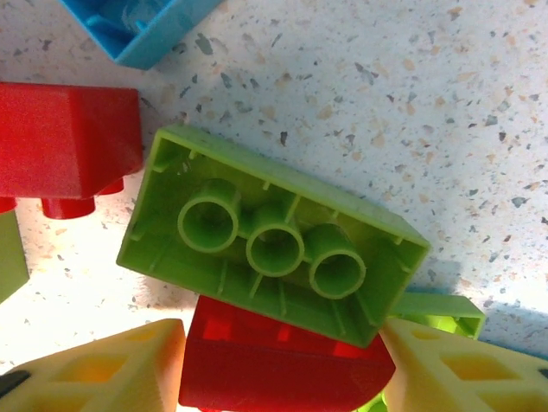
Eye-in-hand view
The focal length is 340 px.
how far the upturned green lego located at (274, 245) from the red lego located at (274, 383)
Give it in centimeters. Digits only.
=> 3.2
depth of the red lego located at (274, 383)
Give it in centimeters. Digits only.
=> 7.7
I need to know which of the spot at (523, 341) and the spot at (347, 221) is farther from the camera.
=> spot at (523, 341)
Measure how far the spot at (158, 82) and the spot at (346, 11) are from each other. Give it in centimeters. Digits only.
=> 4.8
